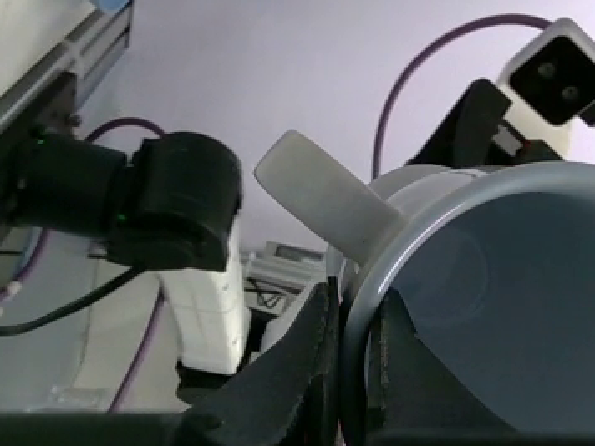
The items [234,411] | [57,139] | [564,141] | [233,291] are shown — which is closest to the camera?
[234,411]

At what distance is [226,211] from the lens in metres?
0.439

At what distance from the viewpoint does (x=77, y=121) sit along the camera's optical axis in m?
0.525

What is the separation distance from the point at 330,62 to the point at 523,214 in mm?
560

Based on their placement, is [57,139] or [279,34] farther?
[279,34]

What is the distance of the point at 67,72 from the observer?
511 millimetres

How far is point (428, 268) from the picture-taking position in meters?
0.194

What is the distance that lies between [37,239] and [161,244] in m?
0.183

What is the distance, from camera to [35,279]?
602 millimetres

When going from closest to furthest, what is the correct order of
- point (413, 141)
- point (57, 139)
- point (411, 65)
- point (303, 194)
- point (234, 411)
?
point (234, 411) → point (303, 194) → point (57, 139) → point (411, 65) → point (413, 141)

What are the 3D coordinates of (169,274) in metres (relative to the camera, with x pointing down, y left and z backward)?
(0.037, 0.089, -0.483)

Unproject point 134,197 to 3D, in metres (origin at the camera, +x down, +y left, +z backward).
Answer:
(-0.016, 0.099, -0.423)

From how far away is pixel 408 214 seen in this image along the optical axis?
13.2 cm

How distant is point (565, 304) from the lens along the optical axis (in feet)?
0.566

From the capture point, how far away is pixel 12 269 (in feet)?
1.686

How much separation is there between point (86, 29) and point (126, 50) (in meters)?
0.154

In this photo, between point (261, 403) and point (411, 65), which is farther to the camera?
point (411, 65)

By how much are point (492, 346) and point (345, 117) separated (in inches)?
22.56

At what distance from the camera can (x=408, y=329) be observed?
0.110m

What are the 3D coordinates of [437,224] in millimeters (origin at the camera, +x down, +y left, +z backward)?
(0, -26, -121)

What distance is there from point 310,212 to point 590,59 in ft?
0.778

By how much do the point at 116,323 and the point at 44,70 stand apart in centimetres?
61.6

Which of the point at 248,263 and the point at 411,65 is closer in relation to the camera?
the point at 411,65
